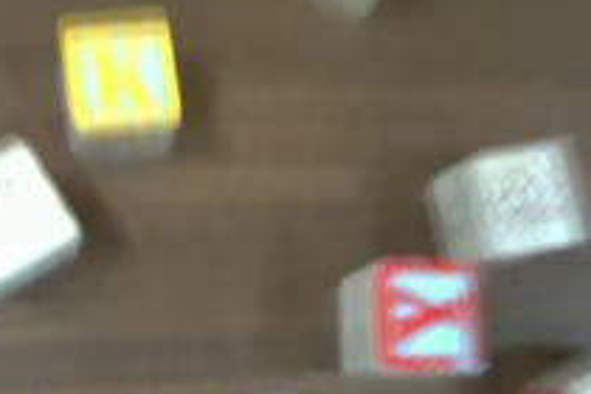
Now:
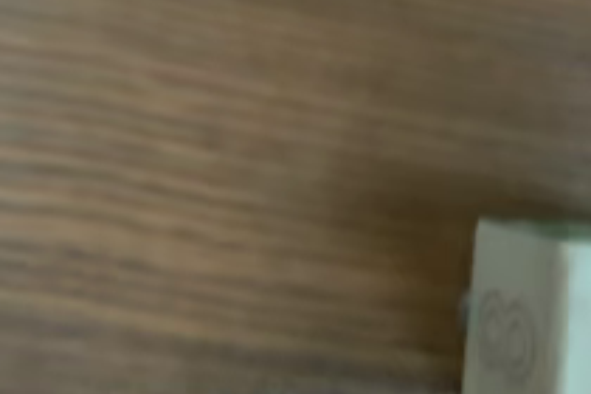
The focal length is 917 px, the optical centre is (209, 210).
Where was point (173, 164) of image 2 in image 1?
out of view
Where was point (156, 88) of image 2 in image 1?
out of view
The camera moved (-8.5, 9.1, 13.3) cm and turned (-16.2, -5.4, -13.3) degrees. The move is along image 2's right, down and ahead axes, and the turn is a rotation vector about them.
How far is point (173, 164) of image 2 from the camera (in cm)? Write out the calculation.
In image 1: out of view, so can't triangulate
Depth by eye: about 14.0 cm
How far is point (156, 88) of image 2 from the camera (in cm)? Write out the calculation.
In image 1: out of view, so can't triangulate
Depth by eye: about 13.9 cm
